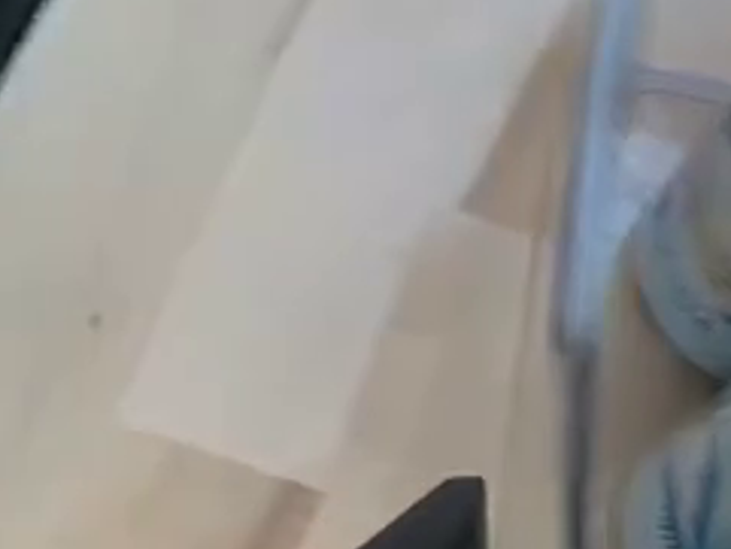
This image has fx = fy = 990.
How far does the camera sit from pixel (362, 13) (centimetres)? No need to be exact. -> It's roughly 24 cm from the lens.
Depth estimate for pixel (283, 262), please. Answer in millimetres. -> Looks like 220 mm.
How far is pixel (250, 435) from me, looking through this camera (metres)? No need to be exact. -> Roughly 0.21 m.
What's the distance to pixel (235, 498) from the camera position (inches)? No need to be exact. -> Maybe 8 in.
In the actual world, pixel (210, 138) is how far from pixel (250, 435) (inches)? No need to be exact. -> Looks like 3 in.
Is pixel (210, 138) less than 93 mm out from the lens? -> no
